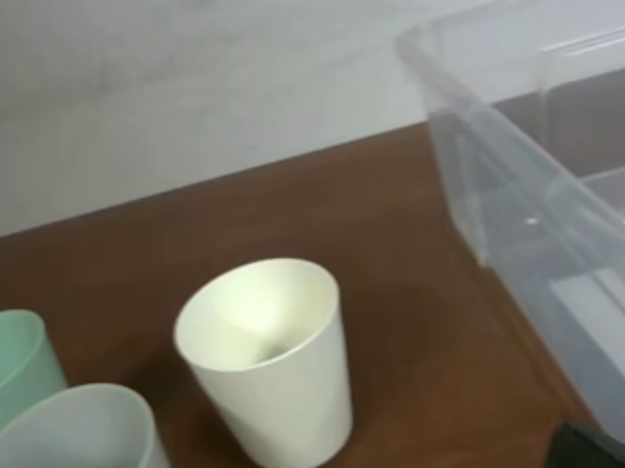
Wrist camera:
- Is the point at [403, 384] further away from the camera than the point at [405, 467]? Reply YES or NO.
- YES
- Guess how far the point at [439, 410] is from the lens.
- 315 mm
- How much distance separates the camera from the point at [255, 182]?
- 600 mm
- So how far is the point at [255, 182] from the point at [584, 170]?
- 287 mm
